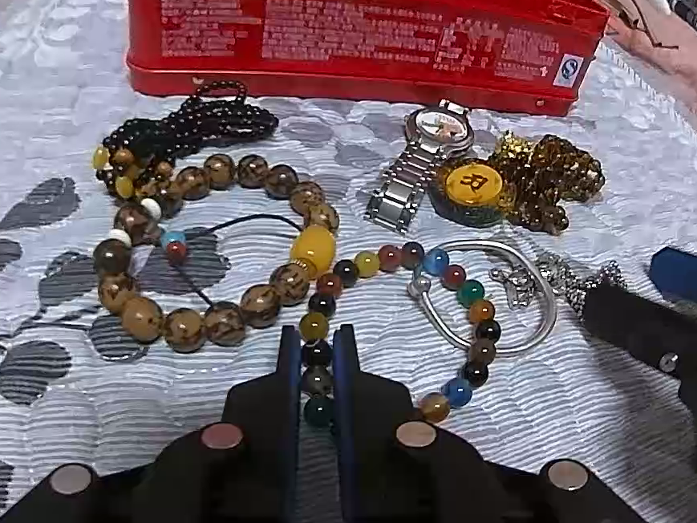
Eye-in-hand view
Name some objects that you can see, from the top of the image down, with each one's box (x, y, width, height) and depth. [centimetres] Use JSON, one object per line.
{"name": "black bead necklace", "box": [102, 80, 176, 88], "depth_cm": 18.0}
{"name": "silver wristwatch", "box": [366, 100, 108, 133], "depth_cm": 20.4}
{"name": "silver bangle", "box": [407, 239, 151, 118], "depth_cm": 14.4}
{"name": "multicolored bead bracelet", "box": [298, 240, 259, 187], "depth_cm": 13.0}
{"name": "silver chain", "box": [491, 251, 136, 62], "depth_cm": 16.0}

